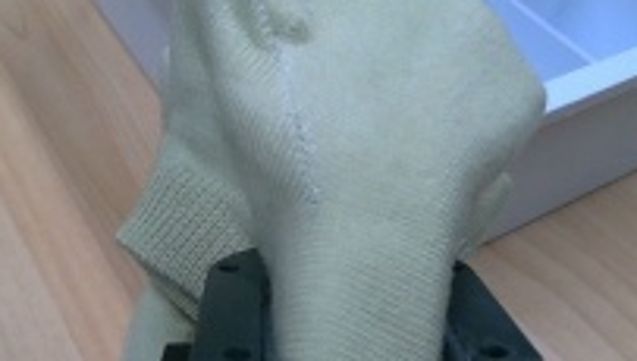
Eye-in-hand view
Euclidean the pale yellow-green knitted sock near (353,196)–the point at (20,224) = 0.19 metres
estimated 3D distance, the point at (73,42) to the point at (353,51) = 0.25 metres
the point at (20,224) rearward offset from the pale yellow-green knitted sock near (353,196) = 0.15 metres
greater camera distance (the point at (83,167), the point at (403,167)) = The point at (83,167)
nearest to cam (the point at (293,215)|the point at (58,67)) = The point at (293,215)
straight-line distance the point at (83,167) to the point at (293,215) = 0.19 metres
